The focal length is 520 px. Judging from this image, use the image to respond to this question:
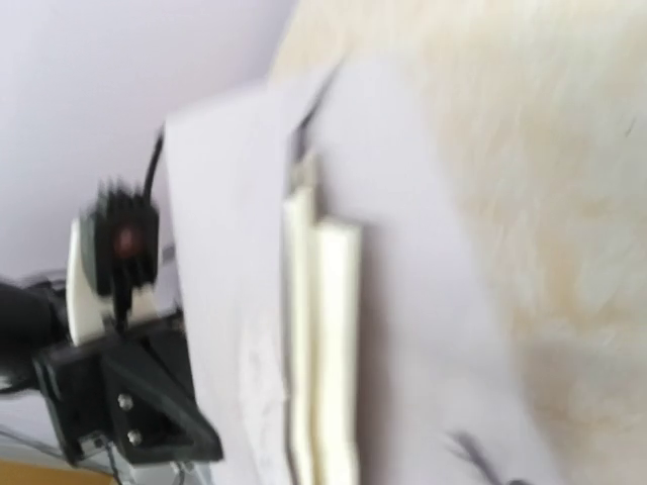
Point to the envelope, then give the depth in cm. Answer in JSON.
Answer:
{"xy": [404, 253], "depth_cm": 38.0}

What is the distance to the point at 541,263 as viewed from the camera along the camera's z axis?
10.94 inches

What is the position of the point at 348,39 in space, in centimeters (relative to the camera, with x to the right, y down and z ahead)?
(3.3, -22.4, 54.7)

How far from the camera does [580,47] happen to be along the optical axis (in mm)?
286

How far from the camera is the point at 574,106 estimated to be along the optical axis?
0.28m

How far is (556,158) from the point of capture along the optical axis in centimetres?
28.5

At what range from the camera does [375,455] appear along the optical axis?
347 mm

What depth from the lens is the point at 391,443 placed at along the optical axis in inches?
13.32

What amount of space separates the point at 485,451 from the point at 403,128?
25.9 cm

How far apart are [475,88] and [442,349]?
0.613 feet

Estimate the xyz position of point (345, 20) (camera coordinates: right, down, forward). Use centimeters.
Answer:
(3.1, -25.6, 56.5)

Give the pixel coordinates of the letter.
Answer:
[324,333]

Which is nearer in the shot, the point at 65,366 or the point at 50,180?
the point at 65,366

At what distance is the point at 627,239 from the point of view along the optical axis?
237 mm

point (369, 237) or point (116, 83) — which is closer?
point (369, 237)

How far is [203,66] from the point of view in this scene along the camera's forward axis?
0.72 m

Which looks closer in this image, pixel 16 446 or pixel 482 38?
pixel 482 38

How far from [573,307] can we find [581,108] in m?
0.12

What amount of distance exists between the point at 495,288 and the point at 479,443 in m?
0.09
